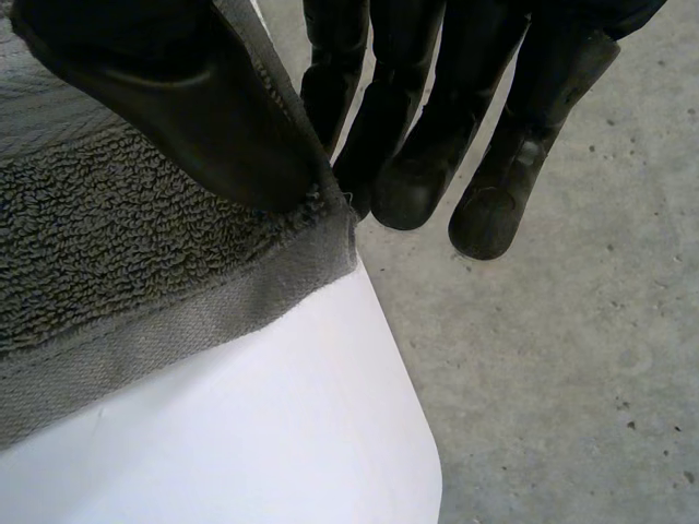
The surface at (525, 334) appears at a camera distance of 0.466 m.
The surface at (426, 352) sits 0.503 m from the camera.
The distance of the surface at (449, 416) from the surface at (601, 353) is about 0.180 m.
